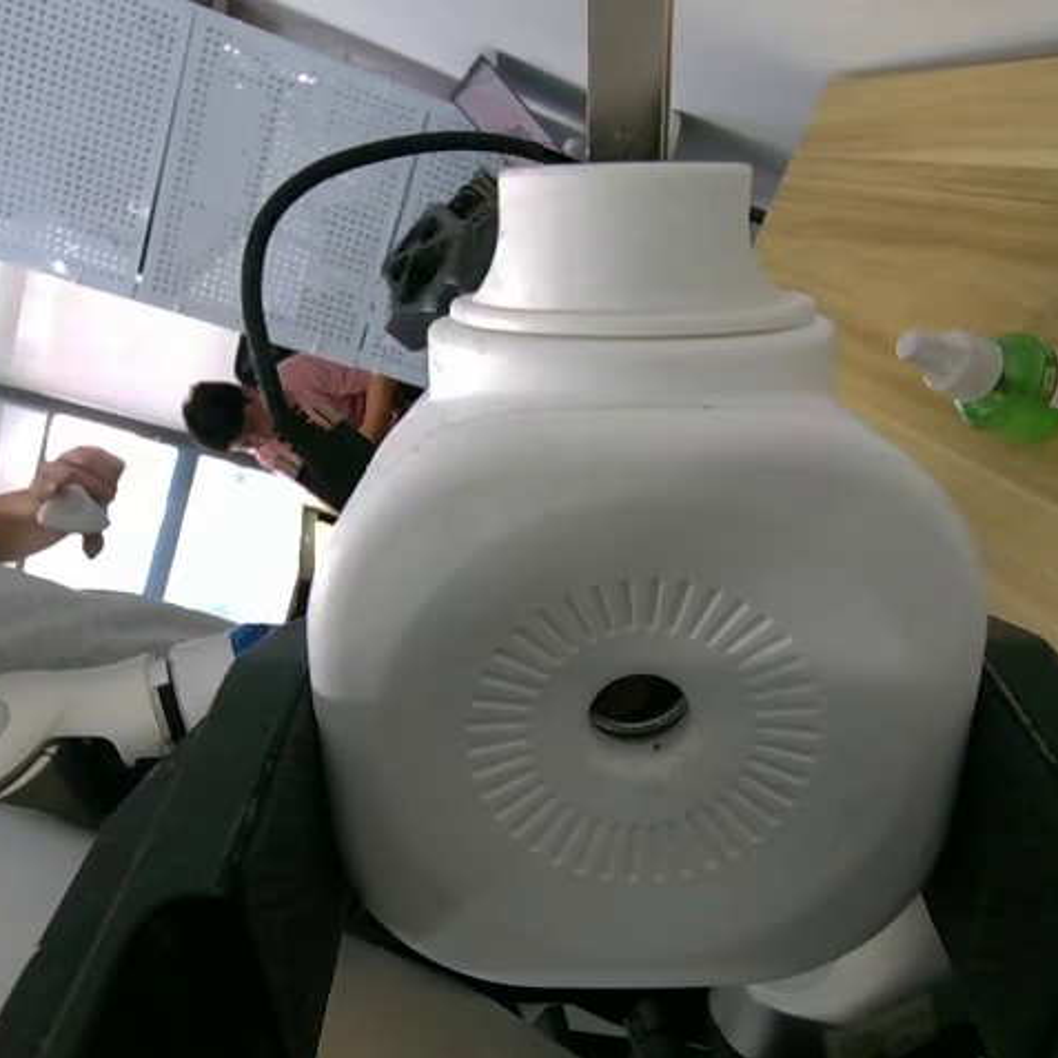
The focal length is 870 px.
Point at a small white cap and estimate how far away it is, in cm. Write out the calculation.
Location: (959, 364)
Endpoints: (904, 335), (997, 381)
Apparent size = √((997 - 904)² + (381 - 335)²) = 104 px
Physical size ≈ 4.5 cm
Depth = focal length × physical size / apparent size = 870 × 4.5 / 104 = 37.6 cm
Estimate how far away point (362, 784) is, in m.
0.073
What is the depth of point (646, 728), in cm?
7.5
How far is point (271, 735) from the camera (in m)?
0.069
